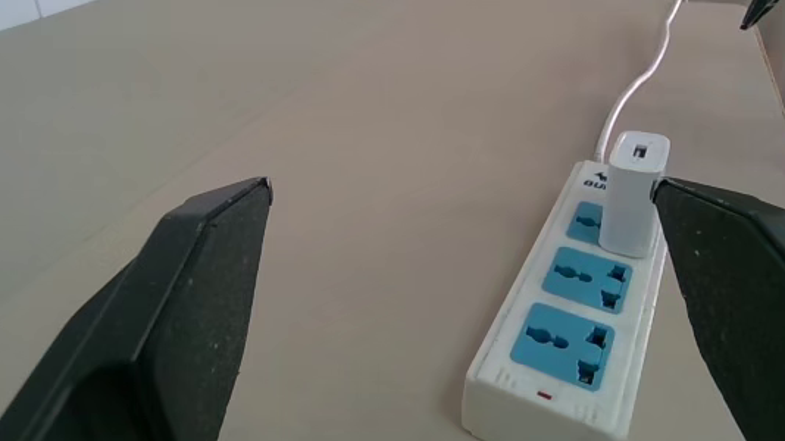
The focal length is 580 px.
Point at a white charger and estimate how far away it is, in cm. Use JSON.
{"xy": [638, 156], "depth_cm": 25.8}
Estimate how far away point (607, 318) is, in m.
0.227
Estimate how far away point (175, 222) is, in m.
0.077
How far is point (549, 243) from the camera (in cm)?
26.7
